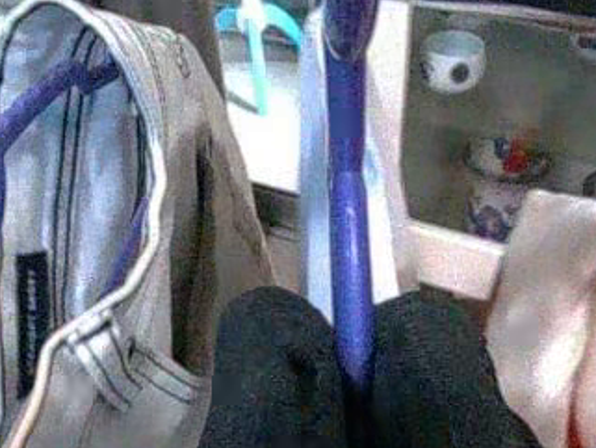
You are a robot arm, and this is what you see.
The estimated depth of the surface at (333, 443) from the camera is 0.067 m.
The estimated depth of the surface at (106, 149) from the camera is 0.235 m.
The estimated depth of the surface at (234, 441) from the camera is 0.067 m.
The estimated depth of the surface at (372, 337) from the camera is 0.087 m.
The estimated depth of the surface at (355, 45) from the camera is 0.090 m.
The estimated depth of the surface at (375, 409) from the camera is 0.075 m.
